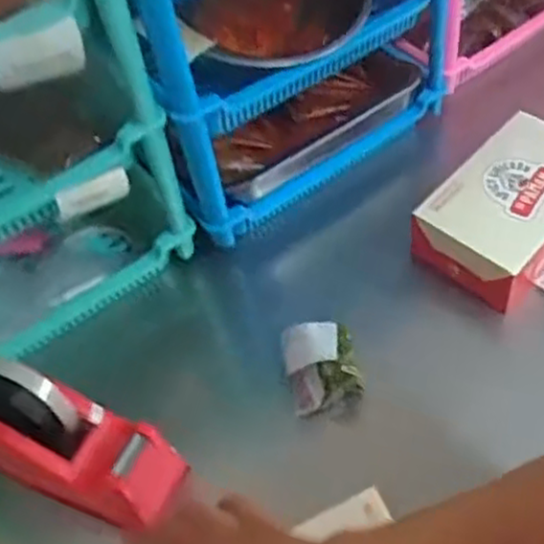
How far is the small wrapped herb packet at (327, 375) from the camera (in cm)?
61.3
